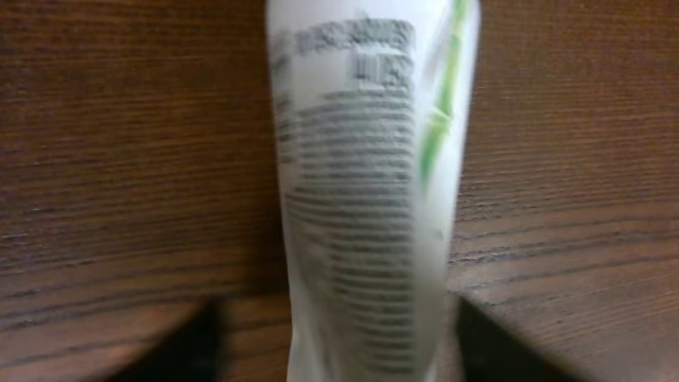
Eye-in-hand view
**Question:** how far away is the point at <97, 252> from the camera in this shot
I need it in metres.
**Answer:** approx. 0.098m

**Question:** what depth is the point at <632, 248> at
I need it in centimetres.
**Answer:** approx. 16.0cm

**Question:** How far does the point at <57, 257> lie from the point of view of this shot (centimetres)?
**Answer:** approx. 9.6cm

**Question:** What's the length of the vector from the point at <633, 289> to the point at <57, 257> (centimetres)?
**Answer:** approx. 23.3cm

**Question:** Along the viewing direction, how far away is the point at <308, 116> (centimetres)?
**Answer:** approx. 6.6cm

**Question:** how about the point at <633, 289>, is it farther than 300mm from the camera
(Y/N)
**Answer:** N

